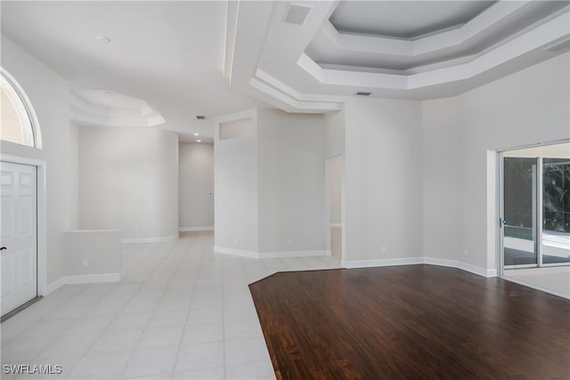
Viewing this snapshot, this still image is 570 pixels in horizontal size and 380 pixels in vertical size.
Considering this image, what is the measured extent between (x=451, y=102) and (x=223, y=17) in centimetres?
462

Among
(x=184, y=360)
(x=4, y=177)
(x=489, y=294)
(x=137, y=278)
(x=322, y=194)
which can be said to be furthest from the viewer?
(x=322, y=194)

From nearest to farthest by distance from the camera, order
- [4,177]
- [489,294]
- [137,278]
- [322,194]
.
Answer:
[4,177]
[489,294]
[137,278]
[322,194]

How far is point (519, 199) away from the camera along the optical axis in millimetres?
5008

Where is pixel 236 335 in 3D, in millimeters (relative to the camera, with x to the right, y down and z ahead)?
(-500, 1495, 3182)

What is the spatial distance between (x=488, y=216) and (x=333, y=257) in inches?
120

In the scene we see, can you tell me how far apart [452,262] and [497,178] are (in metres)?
1.74

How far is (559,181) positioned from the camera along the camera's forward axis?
4453 mm

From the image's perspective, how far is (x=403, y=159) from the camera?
6102 millimetres

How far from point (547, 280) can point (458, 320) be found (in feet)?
7.57

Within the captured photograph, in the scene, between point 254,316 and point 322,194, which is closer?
point 254,316

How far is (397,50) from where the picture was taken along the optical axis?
4.73 metres

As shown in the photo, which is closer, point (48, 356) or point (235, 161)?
point (48, 356)

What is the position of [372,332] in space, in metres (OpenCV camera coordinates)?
(0.92, 1.49, 3.23)

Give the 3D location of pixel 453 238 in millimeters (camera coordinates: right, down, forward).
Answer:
(3201, 929, 5859)

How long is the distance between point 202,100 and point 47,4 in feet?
10.4

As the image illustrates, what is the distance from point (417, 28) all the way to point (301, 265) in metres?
4.46

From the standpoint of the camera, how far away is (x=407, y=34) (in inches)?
180

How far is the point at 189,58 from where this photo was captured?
4125 millimetres

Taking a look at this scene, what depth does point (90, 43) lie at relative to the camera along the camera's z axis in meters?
3.70

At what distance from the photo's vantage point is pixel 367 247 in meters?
5.98

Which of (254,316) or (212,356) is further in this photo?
(254,316)

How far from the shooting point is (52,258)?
15.0 feet
